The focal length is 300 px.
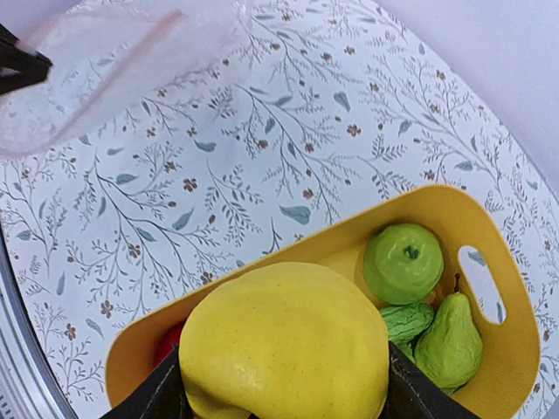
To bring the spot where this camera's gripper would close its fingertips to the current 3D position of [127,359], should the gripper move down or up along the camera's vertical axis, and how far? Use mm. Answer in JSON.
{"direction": "down", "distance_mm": 57}

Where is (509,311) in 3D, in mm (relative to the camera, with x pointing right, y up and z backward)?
(193, -88, -189)

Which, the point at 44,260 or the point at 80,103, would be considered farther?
the point at 80,103

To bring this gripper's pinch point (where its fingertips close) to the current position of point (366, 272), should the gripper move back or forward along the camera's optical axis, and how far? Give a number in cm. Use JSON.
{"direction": "forward", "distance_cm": 15.8}

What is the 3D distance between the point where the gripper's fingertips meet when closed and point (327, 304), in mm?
32

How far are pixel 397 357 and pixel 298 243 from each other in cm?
10.9

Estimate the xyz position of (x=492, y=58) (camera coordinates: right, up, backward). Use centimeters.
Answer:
(31.2, 22.1, -32.4)

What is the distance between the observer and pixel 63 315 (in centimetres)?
26.9

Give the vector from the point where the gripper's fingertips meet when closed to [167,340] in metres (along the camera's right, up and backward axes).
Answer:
(-0.095, -0.057, -0.124)

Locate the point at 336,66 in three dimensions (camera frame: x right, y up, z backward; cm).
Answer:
(7.7, 19.3, -37.3)

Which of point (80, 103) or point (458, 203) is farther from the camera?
point (80, 103)

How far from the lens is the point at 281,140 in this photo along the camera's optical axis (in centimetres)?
33.6

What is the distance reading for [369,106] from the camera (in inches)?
13.94

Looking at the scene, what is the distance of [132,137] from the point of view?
0.336m

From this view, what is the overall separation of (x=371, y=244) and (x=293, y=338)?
0.199m

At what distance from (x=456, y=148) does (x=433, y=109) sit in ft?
0.208

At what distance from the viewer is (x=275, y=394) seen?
61 millimetres

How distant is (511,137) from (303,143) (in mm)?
329

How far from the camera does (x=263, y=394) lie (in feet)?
0.200

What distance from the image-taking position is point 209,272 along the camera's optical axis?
29.1 cm

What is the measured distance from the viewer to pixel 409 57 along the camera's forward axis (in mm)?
386

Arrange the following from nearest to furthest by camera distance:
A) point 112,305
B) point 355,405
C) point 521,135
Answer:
point 355,405 < point 112,305 < point 521,135

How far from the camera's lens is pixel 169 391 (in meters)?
0.070

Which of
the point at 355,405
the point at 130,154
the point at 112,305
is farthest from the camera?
the point at 130,154

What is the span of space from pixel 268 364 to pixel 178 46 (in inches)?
17.70

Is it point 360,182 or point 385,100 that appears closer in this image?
point 360,182

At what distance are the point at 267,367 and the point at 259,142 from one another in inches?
11.57
